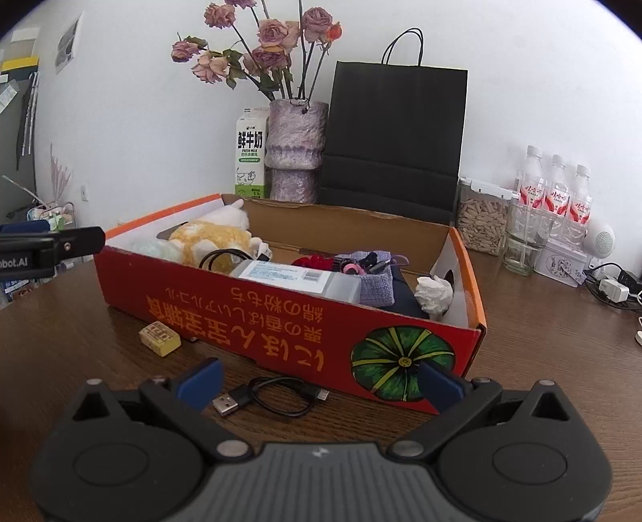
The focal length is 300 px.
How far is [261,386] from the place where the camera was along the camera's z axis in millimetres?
183

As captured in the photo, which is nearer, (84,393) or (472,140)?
(84,393)

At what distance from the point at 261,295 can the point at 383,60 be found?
53.7cm

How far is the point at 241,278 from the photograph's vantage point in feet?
0.56

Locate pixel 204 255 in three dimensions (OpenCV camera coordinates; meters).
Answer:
(-0.107, -0.032, 0.258)

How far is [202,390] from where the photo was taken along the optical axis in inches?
4.01

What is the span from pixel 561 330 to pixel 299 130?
21.39 inches

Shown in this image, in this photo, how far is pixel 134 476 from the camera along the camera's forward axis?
0.04 m

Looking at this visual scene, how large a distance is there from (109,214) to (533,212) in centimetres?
148.6

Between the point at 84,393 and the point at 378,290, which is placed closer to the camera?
the point at 84,393

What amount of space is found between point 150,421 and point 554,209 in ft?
2.13

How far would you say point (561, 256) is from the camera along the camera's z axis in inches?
15.46

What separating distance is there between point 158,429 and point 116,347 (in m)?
0.20

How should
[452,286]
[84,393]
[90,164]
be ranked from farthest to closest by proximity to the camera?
1. [90,164]
2. [452,286]
3. [84,393]

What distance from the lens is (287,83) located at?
46.9 cm

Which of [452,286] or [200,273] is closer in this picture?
[200,273]

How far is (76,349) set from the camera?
7.40 inches

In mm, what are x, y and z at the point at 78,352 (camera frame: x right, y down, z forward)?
(-206, 53, 186)

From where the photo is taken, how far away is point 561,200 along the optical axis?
1.379 ft

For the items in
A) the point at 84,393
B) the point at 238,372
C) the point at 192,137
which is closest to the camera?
the point at 84,393

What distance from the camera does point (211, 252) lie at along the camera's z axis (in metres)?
0.25

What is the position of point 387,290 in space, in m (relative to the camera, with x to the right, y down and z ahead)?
(0.044, 0.001, 0.194)

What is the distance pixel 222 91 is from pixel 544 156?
796mm
